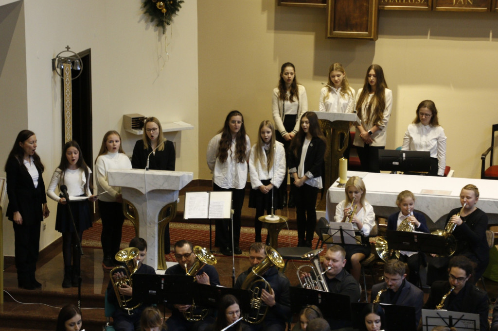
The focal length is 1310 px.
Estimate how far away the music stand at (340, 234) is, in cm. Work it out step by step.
Edge pixels: (323, 237), (361, 239)
Real size ≈ 34.0 cm
Apparent size = √((361 - 323)² + (239 - 237)²) = 38 px
Distance = focal length × real size / apparent size = 1310 × 34.0 / 38 = 1172.1 cm
